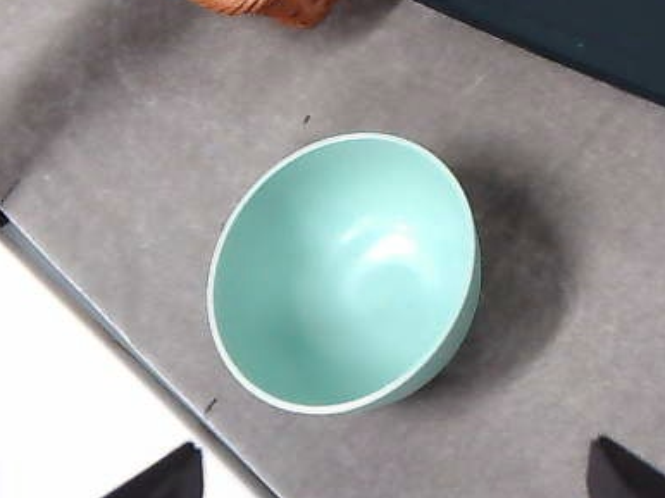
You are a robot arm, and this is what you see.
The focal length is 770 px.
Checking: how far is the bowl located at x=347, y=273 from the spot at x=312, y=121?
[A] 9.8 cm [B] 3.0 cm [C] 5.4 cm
[A]
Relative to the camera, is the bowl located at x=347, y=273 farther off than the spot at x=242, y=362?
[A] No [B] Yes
[B]
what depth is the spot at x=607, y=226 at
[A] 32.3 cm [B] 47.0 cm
[A]
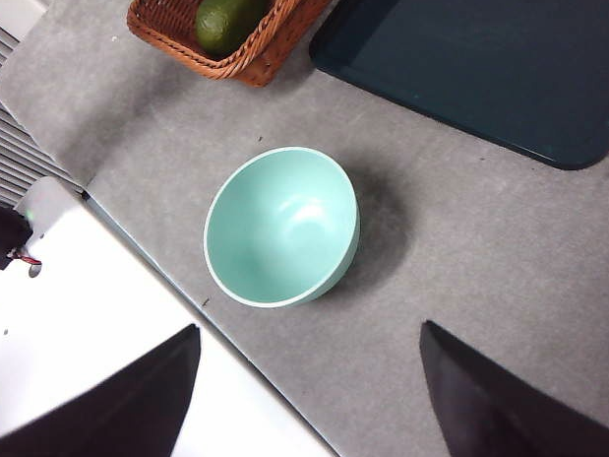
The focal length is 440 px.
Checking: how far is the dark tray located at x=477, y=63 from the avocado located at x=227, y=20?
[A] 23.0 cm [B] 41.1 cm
[A]
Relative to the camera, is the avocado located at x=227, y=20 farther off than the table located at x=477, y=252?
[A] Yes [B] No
[A]
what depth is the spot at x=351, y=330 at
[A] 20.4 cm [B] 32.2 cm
[B]
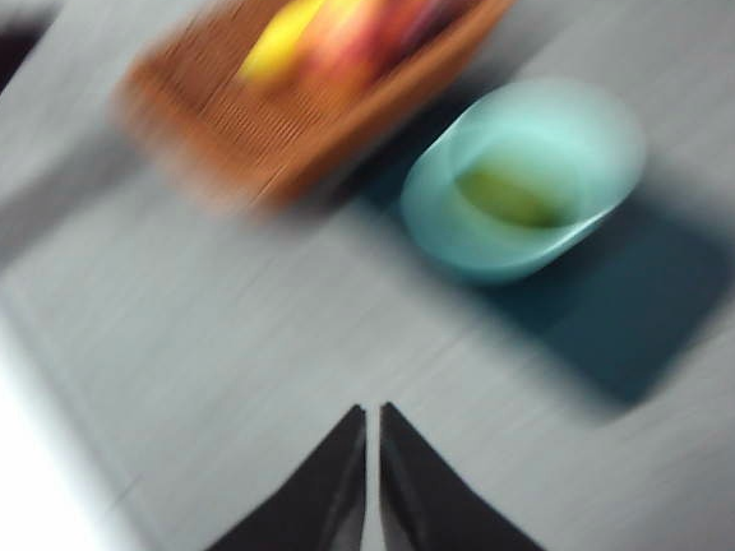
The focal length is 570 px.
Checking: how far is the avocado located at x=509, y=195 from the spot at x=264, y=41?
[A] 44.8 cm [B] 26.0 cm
[B]
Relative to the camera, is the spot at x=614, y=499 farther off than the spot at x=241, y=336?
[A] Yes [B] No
[B]
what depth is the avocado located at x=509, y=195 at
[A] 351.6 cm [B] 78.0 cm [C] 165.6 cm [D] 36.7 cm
[D]
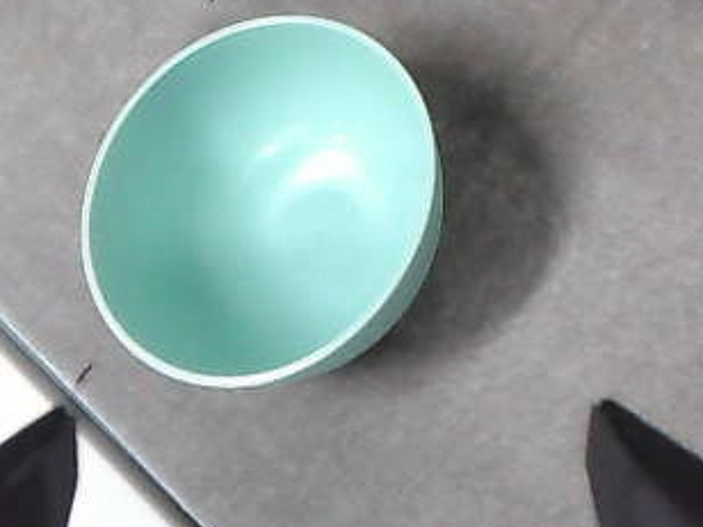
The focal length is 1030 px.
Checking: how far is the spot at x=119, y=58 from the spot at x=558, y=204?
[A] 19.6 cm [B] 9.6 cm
[A]
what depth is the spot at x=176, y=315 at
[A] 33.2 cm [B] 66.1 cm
[A]
